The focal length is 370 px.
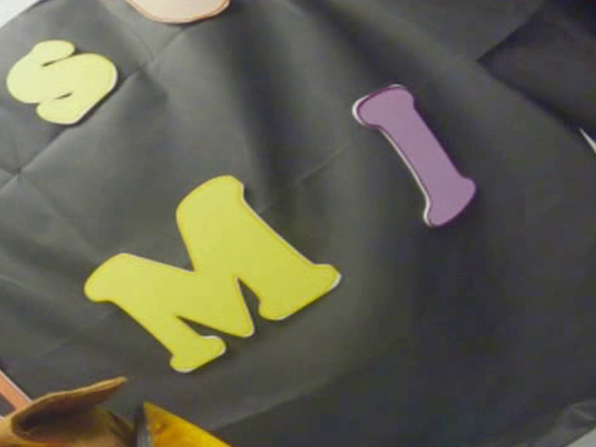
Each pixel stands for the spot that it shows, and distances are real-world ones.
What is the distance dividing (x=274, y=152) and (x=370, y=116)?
0.192 meters

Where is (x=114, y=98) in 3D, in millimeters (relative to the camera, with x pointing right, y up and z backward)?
(-280, 257, -548)

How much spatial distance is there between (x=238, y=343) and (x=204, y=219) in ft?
0.861

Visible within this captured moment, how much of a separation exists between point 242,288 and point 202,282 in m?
0.071

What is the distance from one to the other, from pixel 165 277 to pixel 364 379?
0.459 metres

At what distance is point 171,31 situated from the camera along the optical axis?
21.56 inches

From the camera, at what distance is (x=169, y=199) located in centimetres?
57.8

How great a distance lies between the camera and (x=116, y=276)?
0.582m

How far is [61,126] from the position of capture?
539mm

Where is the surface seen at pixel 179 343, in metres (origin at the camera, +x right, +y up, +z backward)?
(-0.214, -0.252, -0.625)

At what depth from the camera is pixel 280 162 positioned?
0.587m

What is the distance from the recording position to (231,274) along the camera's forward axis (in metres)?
0.610

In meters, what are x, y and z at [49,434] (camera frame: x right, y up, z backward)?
(-0.069, -0.072, -0.074)

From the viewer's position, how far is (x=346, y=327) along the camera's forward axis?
649 mm

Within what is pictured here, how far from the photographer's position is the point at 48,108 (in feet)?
1.723

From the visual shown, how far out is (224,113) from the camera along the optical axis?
566mm

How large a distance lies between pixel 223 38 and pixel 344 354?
66.2 cm

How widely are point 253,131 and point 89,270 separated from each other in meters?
0.400
